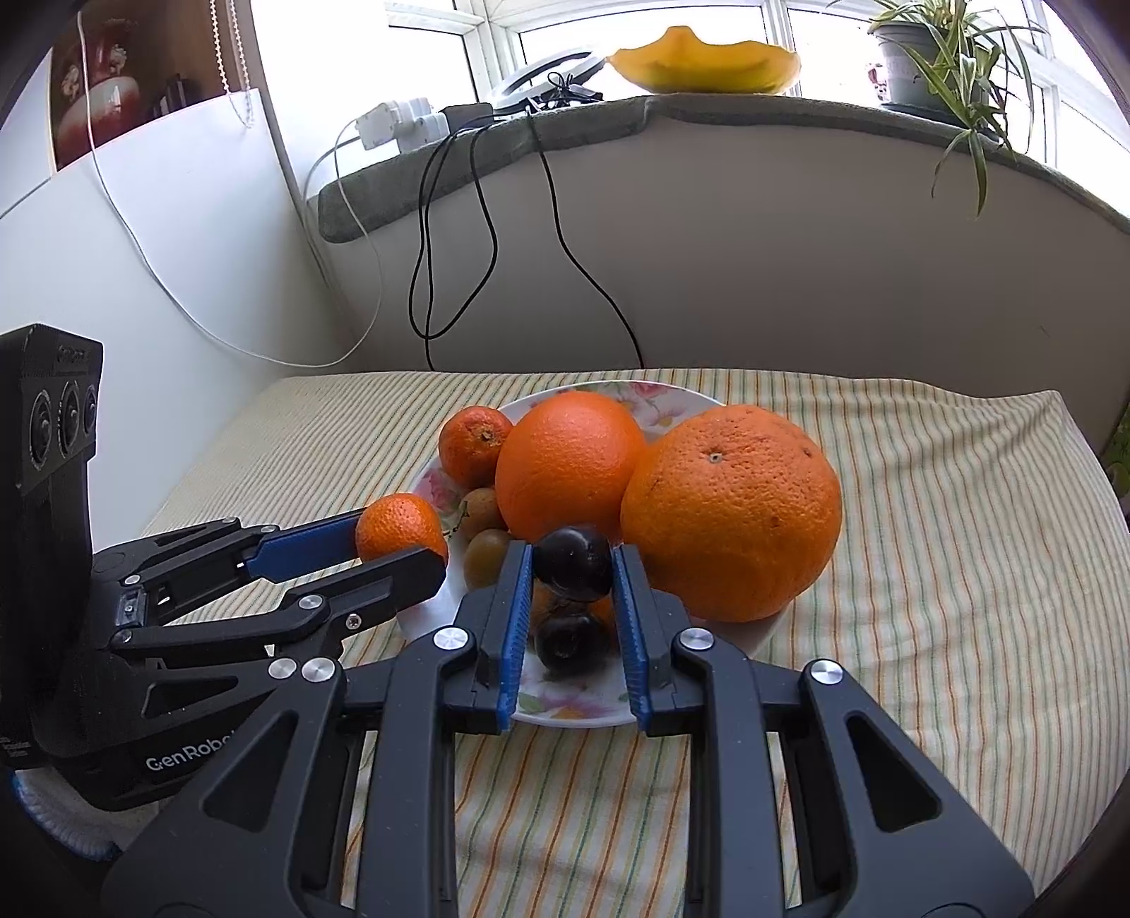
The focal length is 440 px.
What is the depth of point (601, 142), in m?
0.316
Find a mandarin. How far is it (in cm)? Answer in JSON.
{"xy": [400, 530], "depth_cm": 13.6}
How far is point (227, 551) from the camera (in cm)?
12.1
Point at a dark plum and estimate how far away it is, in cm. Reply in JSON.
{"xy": [573, 562], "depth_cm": 11.4}
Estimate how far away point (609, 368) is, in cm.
48.1
